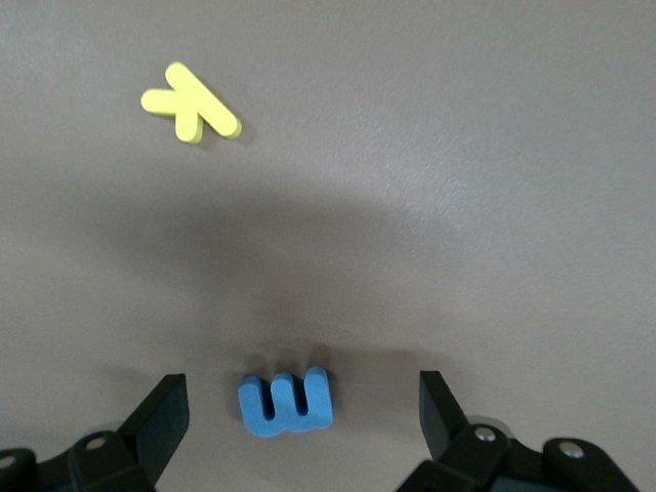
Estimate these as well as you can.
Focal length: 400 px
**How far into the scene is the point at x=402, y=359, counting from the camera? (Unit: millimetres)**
160 millimetres

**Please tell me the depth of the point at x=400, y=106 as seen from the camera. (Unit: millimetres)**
151 millimetres

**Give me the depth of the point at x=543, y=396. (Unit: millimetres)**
160 millimetres

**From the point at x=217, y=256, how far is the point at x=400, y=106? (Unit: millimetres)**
92 millimetres

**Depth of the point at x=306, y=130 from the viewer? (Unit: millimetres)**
152 millimetres

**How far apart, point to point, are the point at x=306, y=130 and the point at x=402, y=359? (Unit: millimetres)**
98 millimetres

